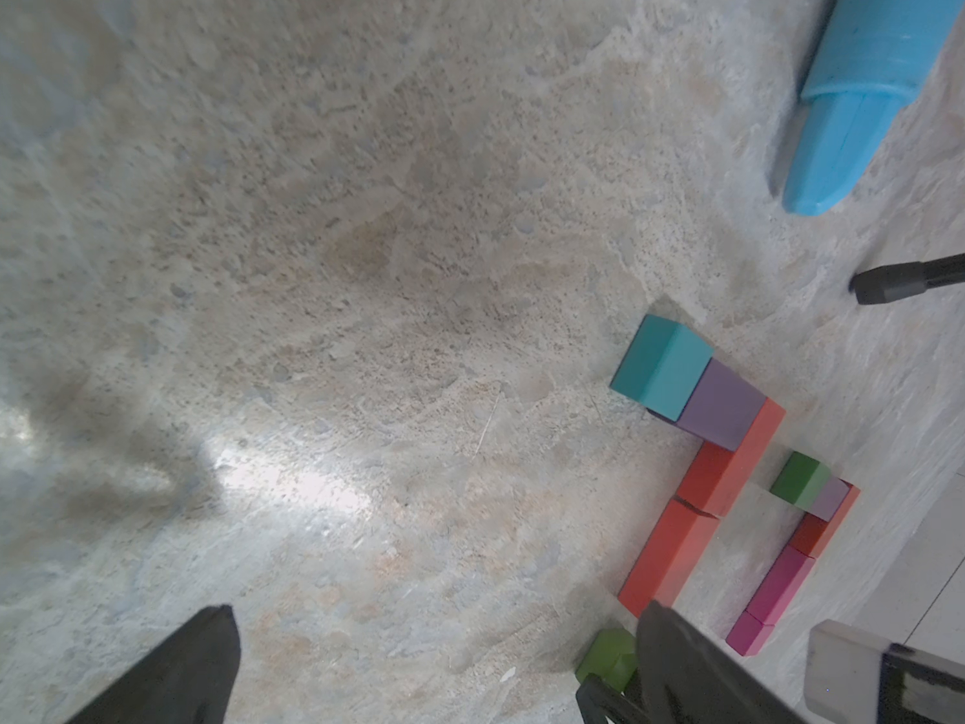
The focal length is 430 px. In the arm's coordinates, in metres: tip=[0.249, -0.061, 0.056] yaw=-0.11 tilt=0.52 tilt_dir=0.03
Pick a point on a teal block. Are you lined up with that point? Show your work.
Teal block: pixel (668, 356)
Where the gripper would land: (367, 500)
Offset right in the picture ≈ 0.110 m
Offset up in the picture ≈ 0.028 m
Picture right, in the arm's axes = (cos(yaw), sin(yaw)) = (cos(-0.11), sin(-0.11)) = (0.994, -0.110)
Picture up, in the arm's axes = (-sin(yaw), cos(yaw)) = (0.110, 0.994)
Move = offset right × picture right + offset up × picture up = 0.110 × (0.994, -0.110) + 0.028 × (0.110, 0.994) = (0.112, 0.016) m
Goal = tip + move = (0.249, -0.061) + (0.112, 0.016) = (0.361, -0.045) m
Distance to move = √(0.112² + 0.016²) = 0.113 m
Lined up (within 0.02 m)? 0.113 ≥ 0.02, so no
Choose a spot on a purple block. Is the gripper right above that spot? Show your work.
Purple block: pixel (724, 402)
Where the gripper would land: (367, 500)
Offset right in the picture ≈ 0.153 m
Offset up in the picture ≈ 0.002 m
Picture right, in the arm's axes = (cos(yaw), sin(yaw)) = (cos(-0.11), sin(-0.11)) = (0.994, -0.110)
Picture up, in the arm's axes = (-sin(yaw), cos(yaw)) = (0.110, 0.994)
Move = offset right × picture right + offset up × picture up = 0.153 × (0.994, -0.110) + 0.002 × (0.110, 0.994) = (0.152, -0.015) m
Goal = tip + move = (0.249, -0.061) + (0.152, -0.015) = (0.401, -0.076) m
Distance to move = √(0.152² + (-0.015)²) = 0.153 m
Lined up (within 0.02 m)? 0.153 ≥ 0.02, so no
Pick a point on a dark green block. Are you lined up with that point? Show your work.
Dark green block: pixel (801, 478)
Where the gripper would land: (367, 500)
Offset right in the picture ≈ 0.275 m
Offset up in the picture ≈ -0.078 m (measured in the arm's xy plane; from this camera angle, the point appears above the landing spot)
Picture right, in the arm's axes = (cos(yaw), sin(yaw)) = (cos(-0.11), sin(-0.11)) = (0.994, -0.110)
Picture up, in the arm's axes = (-sin(yaw), cos(yaw)) = (0.110, 0.994)
Move = offset right × picture right + offset up × picture up = 0.275 × (0.994, -0.110) + (-0.078) × (0.110, 0.994) = (0.265, -0.108) m
Goal = tip + move = (0.249, -0.061) + (0.265, -0.108) = (0.514, -0.169) m
Distance to move = √(0.265² + (-0.108)²) = 0.286 m
Lined up (within 0.02 m)? 0.286 ≥ 0.02, so no
